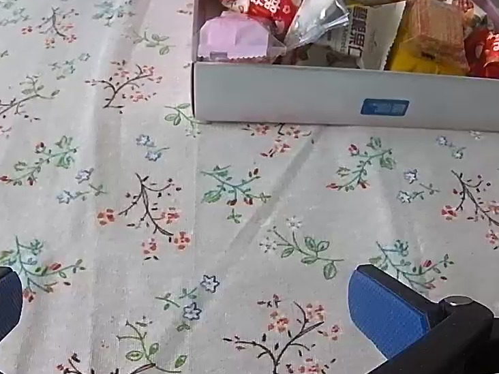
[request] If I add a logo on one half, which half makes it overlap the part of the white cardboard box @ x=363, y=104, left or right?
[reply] Right.
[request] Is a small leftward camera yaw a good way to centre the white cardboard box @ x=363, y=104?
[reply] No.
